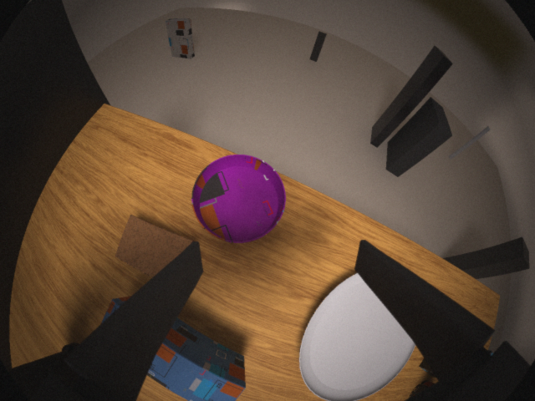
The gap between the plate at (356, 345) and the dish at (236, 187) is 10.9 cm.
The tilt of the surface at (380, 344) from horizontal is 0 deg.
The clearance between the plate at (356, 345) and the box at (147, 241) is 15.9 cm.
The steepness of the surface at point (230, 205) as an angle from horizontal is 0 deg.
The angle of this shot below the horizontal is 69 deg.
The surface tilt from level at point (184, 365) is 0 deg.
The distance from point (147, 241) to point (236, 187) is 13.7 cm.
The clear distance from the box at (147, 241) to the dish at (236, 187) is 2.0 cm.
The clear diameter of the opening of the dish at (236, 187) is 11.3 cm.
